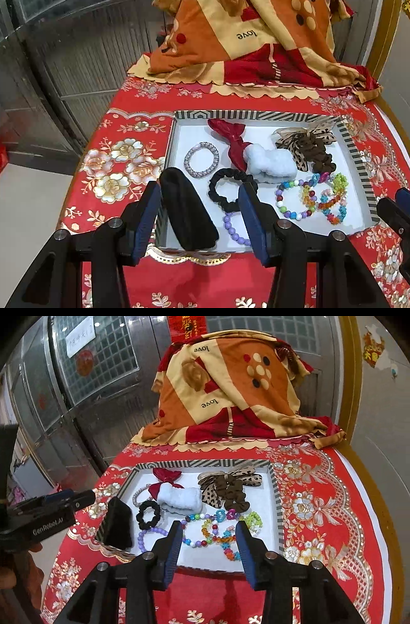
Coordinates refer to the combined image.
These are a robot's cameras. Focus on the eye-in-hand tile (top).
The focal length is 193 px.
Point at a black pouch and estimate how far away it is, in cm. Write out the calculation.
Pixel: (188, 212)
Edge pixels: (168, 218), (202, 201)
Size in pixels = √((202 − 168)² + (218 − 201)²) = 38 px
Physical size ≈ 4.5 cm
Distance = focal length × physical size ÷ size in pixels = 193 × 4.5 ÷ 38 = 22.9 cm
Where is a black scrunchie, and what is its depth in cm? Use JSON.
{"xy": [227, 187], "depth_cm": 27.6}
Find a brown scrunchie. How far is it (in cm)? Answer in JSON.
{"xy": [310, 146], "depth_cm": 28.4}
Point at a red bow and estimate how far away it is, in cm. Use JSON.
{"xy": [232, 137], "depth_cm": 30.7}
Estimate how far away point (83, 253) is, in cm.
6.2
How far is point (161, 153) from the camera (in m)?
0.33
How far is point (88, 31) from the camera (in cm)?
61.1
